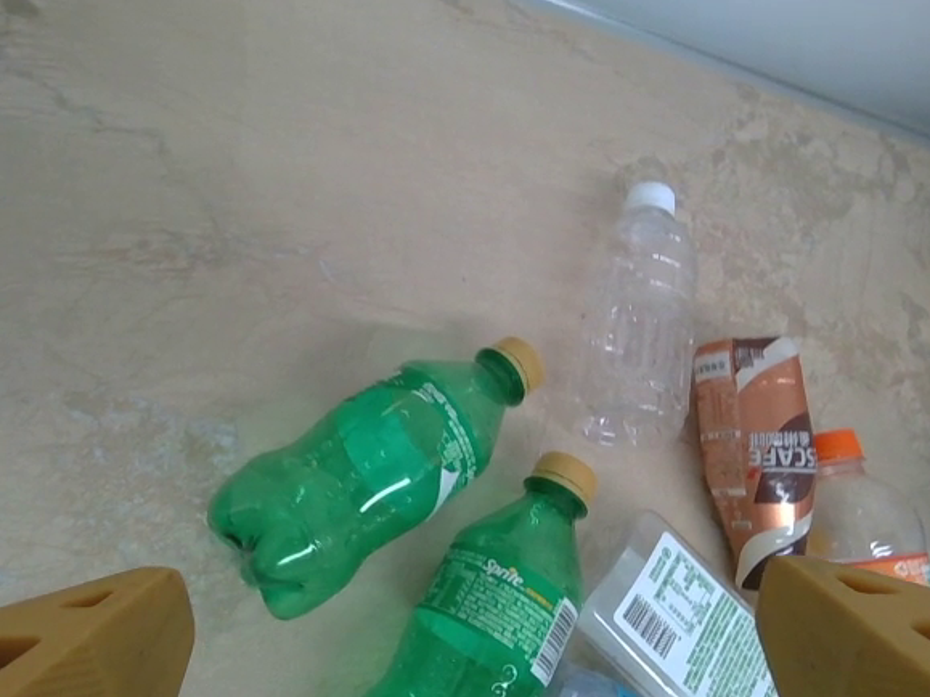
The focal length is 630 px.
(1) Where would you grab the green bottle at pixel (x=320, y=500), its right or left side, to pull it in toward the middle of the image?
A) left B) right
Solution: B
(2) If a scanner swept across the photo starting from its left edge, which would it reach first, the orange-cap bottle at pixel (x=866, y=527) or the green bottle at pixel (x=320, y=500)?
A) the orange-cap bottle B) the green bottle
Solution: B
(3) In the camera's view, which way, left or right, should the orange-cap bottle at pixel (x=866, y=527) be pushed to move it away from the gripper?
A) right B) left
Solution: A
